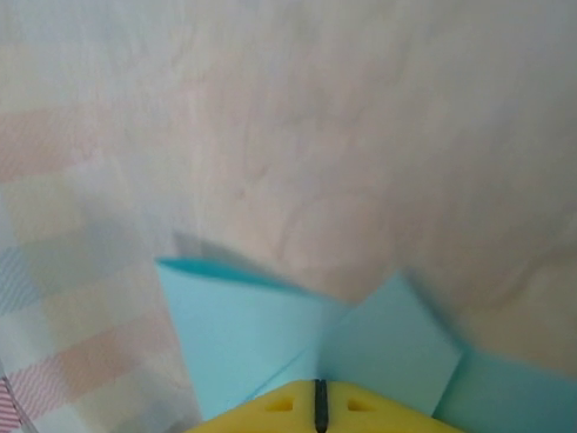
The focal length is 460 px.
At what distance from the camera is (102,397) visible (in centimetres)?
24.4

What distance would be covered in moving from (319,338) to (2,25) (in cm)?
16.6

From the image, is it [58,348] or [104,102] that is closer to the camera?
[104,102]

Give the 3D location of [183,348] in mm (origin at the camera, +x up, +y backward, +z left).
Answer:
(-37, -129, 29)

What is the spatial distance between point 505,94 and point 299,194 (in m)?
0.039

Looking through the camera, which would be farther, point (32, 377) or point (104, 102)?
point (32, 377)

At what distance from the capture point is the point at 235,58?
0.083 metres

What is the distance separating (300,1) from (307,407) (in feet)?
0.210

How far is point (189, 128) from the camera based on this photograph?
0.101 m

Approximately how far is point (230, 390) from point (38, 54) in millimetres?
123

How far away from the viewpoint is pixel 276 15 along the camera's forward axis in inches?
2.88

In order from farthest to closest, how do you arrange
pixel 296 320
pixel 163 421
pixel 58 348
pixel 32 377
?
pixel 32 377 → pixel 58 348 → pixel 163 421 → pixel 296 320

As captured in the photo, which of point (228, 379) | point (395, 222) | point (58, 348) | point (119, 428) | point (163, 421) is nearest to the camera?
point (395, 222)

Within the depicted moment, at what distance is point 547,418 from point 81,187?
0.154 meters

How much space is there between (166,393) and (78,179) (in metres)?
0.082

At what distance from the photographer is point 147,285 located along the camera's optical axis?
14.8cm

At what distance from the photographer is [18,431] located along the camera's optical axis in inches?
26.22

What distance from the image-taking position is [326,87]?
0.070m

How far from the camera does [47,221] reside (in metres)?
0.214

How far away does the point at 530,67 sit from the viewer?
48 mm

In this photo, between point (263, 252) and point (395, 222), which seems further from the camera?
point (263, 252)

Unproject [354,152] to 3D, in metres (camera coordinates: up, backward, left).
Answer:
(0.010, -0.070, -0.010)

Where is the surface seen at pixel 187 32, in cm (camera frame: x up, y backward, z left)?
(3.6, -9.2, 1.9)
